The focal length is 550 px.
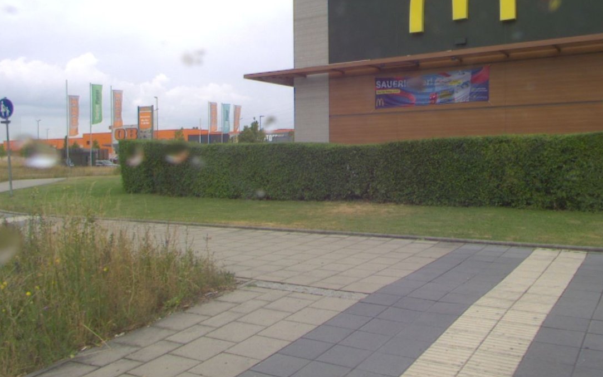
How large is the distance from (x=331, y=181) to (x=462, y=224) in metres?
4.61

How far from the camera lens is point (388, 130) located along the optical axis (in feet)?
60.9

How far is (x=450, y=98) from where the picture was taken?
677 inches

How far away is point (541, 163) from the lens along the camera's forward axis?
1005 centimetres

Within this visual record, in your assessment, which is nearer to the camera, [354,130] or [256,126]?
[354,130]

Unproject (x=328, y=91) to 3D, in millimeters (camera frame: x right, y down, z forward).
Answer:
(996, -3420, 19894)

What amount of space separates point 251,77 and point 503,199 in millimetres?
12398

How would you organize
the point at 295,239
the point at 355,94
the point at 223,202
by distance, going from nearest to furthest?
the point at 295,239 → the point at 223,202 → the point at 355,94

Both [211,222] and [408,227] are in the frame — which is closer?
[408,227]

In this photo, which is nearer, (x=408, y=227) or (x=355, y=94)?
(x=408, y=227)

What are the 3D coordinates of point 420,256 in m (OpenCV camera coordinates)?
(1.44, 0.79, 6.58)

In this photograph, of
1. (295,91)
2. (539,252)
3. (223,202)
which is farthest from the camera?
(295,91)

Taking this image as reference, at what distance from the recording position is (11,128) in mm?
16876

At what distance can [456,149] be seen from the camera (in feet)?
36.2

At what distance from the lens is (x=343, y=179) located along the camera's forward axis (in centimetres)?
1274

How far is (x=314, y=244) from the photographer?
7651mm

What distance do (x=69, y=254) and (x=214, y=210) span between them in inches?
295

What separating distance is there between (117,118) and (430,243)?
210 feet

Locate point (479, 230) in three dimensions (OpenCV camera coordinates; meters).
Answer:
(2.66, 0.61, 8.09)

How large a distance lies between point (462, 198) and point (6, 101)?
13748 millimetres

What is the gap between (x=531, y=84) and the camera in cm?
1575

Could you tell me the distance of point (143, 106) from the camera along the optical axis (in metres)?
64.6

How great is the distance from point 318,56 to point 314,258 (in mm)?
14383
